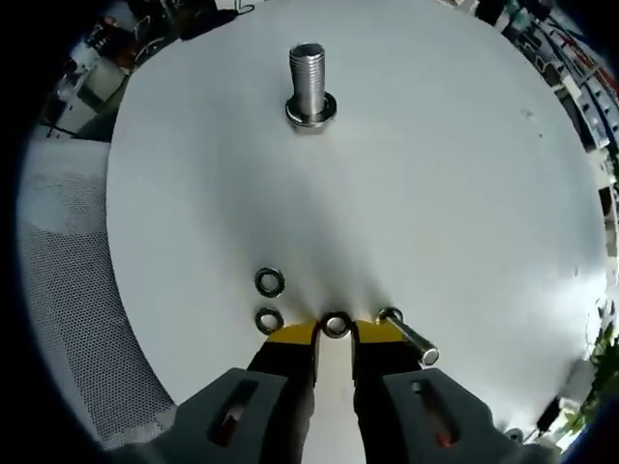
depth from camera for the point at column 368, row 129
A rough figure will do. Approximately 139 millimeters
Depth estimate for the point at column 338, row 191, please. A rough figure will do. Approximately 132 millimeters
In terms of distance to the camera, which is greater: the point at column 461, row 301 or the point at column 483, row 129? The point at column 483, row 129
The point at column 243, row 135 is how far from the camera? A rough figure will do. Approximately 135 millimeters
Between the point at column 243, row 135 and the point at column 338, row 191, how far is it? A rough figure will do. Approximately 86 millimeters
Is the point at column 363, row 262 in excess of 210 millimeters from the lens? No
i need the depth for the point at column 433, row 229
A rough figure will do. Approximately 131 millimeters
